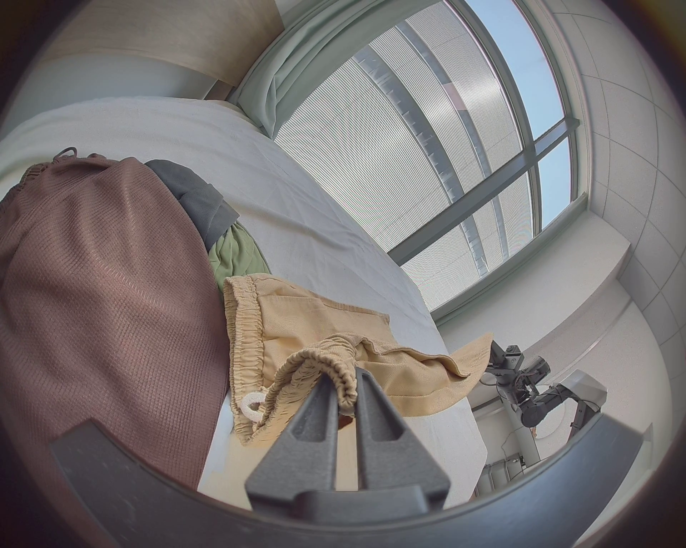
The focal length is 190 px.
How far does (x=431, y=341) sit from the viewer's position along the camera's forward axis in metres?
0.89

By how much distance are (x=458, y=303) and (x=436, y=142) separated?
5.351ft

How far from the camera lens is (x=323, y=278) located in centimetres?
40.8

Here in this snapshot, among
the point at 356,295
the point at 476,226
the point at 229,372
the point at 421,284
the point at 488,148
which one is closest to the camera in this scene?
the point at 229,372

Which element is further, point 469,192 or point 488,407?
point 488,407

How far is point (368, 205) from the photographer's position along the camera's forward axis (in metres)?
1.28

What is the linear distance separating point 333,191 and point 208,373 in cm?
122.3

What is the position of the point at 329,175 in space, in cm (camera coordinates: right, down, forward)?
(-8.6, -63.0, 108.8)

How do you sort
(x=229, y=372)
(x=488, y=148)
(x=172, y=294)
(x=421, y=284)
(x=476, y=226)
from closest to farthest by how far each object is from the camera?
(x=172, y=294) < (x=229, y=372) < (x=488, y=148) < (x=476, y=226) < (x=421, y=284)

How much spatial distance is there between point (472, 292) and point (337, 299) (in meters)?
2.02

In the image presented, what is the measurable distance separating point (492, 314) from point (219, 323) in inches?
92.26

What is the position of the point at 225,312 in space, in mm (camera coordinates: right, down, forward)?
(-120, 39, 169)

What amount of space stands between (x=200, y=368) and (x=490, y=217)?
201.7 centimetres

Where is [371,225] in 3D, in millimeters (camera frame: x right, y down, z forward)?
(222, -379, 1401)

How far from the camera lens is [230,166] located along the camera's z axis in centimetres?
35.3

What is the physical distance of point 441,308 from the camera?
197.1cm

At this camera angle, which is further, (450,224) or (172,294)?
(450,224)

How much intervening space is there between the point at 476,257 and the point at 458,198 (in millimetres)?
698

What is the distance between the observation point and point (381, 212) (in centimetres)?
133.4

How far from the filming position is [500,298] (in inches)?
65.50

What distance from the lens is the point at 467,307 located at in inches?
73.11

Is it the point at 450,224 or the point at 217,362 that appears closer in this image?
the point at 217,362

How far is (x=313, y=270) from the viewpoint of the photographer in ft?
1.31
